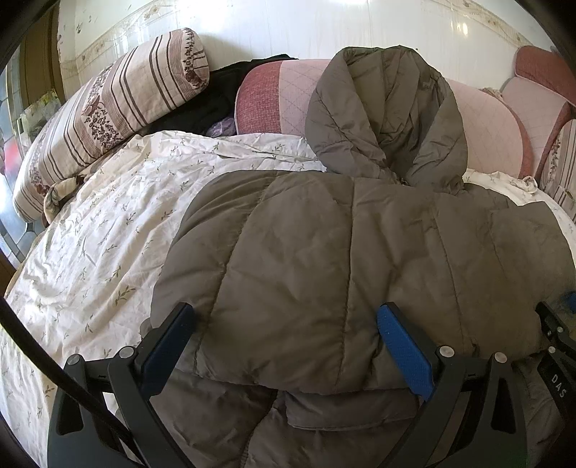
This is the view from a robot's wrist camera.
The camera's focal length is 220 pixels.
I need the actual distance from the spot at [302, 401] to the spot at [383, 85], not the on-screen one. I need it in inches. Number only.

15.8

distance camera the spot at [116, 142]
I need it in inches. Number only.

14.8

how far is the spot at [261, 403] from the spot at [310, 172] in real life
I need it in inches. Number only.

7.1

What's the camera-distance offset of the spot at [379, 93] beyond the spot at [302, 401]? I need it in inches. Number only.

7.0

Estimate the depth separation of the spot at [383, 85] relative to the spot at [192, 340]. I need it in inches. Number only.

6.4

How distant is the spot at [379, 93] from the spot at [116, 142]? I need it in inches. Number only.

22.1

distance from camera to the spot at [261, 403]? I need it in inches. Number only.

3.9

